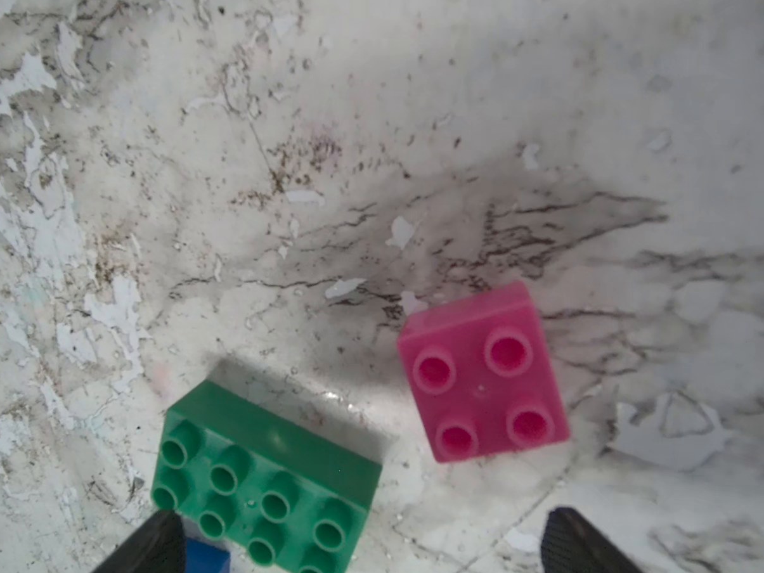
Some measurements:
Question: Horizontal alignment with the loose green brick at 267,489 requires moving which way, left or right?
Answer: Confirmed: left.

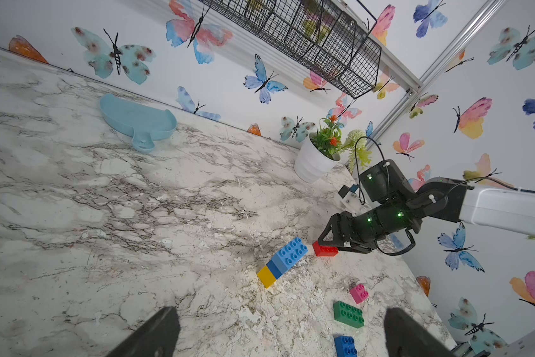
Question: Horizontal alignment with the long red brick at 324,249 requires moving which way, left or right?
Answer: Confirmed: right.

